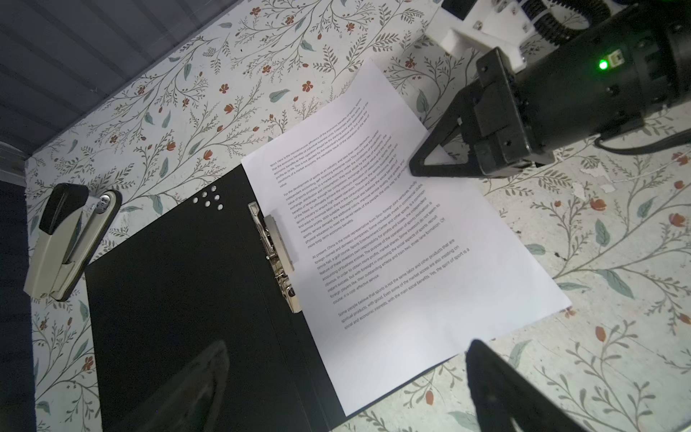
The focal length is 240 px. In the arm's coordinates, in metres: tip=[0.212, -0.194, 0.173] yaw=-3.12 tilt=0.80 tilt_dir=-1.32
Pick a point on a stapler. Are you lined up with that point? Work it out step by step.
Stapler: pixel (71, 239)
Where the gripper would land if it went straight down: (379, 321)
Offset right in the picture ≈ -0.413 m
Offset up in the picture ≈ 0.094 m
Picture right, in the arm's axes = (cos(yaw), sin(yaw)) = (cos(-3.12), sin(-3.12)) = (-1.000, -0.022)
Picture up, in the arm's axes = (-sin(yaw), cos(yaw)) = (0.022, -1.000)
Move = offset right × picture right + offset up × picture up = -0.413 × (-1.000, -0.022) + 0.094 × (0.022, -1.000) = (0.415, -0.085) m
Goal = tip + move = (0.212, -0.194) + (0.415, -0.085) = (0.627, -0.279) m
Length of the move = √(0.415² + (-0.085)²) = 0.424 m
Lined up (within 0.02 m)? 0.424 ≥ 0.02, so no
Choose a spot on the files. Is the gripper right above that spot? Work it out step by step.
Files: pixel (392, 262)
Where the gripper would land if it went straight down: (379, 321)
Offset right in the picture ≈ 0.017 m
Offset up in the picture ≈ 0.055 m
Picture right, in the arm's axes = (cos(yaw), sin(yaw)) = (cos(-3.12), sin(-3.12)) = (-1.000, -0.022)
Picture up, in the arm's axes = (-sin(yaw), cos(yaw)) = (0.022, -1.000)
Move = offset right × picture right + offset up × picture up = 0.017 × (-1.000, -0.022) + 0.055 × (0.022, -1.000) = (-0.016, -0.055) m
Goal = tip + move = (0.212, -0.194) + (-0.016, -0.055) = (0.196, -0.249) m
Length of the move = √((-0.016)² + (-0.055)²) = 0.057 m
Lined up (within 0.02 m)? 0.057 ≥ 0.02, so no
